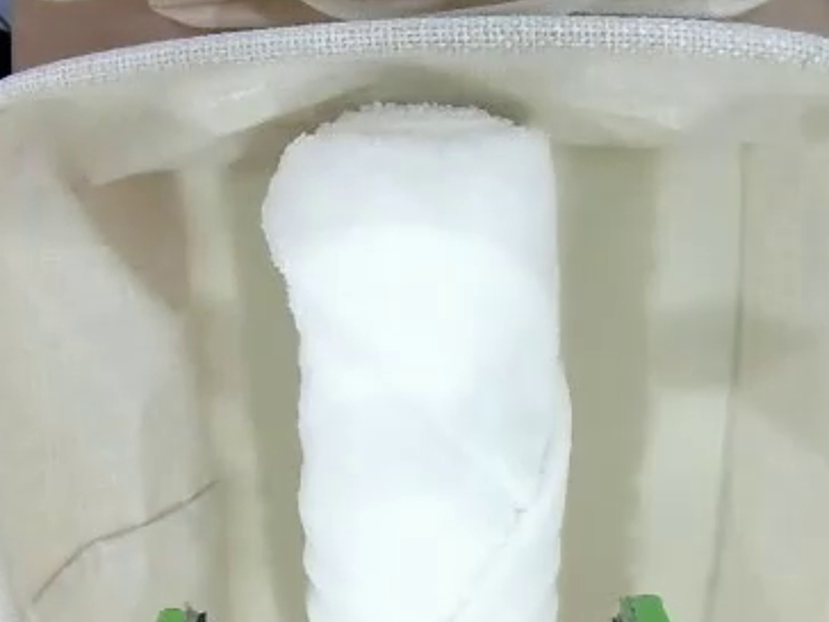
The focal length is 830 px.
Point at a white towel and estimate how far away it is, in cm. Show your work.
Pixel: (424, 436)
Opposite edges: (301, 453), (569, 434)
Size in the image = sqrt((569 - 301)^2 + (453 - 434)^2) = 269 px
True size ≈ 7.8 cm
Depth = focal length * true size / size in the image = 830 * 7.8 / 269 = 24.1 cm
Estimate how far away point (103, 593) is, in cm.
23.7
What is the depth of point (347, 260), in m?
0.203
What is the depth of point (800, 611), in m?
0.217
